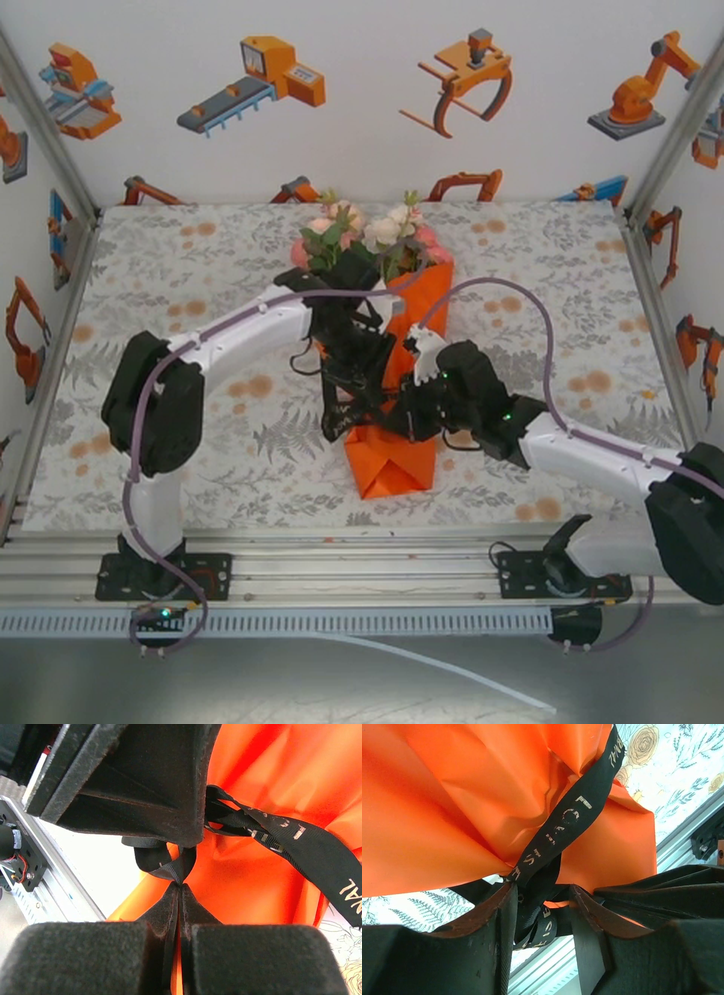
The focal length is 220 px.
> Which way is the creased paper at (447, 809) from the gripper, left or right?
left
> L/R offset to the black ribbon at (571, 826) from the tips? I need it in cm. Number only. Use signs: + is right.
1.7
> What advance is still needed to bring the fingertips level with the creased paper at (447, 809)? I need it in cm. Number only.
2.3
> Looking down the gripper's axis, how far ahead of the tips is the black ribbon at (571, 826)? I need it in cm. Number only.
1.9
